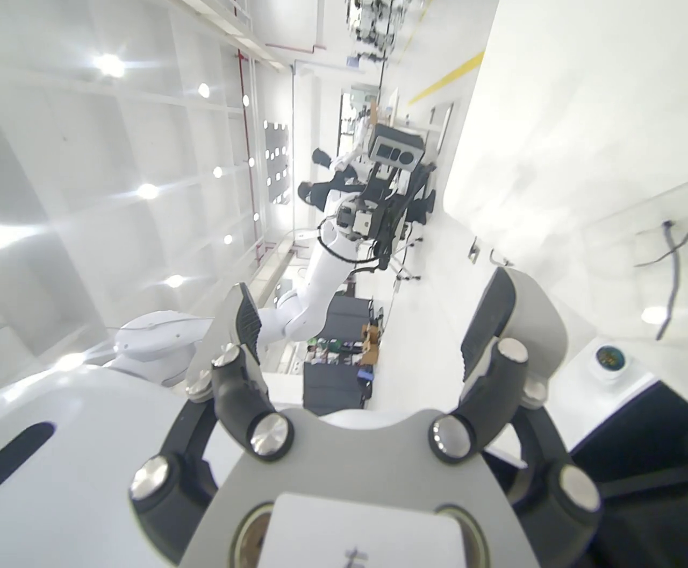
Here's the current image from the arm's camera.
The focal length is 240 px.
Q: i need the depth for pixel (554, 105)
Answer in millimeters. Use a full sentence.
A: Pixel (554, 105) appears at a camera distance of 299 mm.
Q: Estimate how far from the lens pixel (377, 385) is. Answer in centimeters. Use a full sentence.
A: The distance between the lens and pixel (377, 385) is 428.5 cm.
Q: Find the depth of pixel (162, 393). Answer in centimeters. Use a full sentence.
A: In this image, the depth of pixel (162, 393) is roughly 31.8 cm.
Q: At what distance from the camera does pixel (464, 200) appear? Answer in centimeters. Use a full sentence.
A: From the viewpoint of this photo, pixel (464, 200) is 50.3 cm away.
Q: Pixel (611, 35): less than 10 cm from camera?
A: Nope
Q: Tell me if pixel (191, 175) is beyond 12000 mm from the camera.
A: Nope
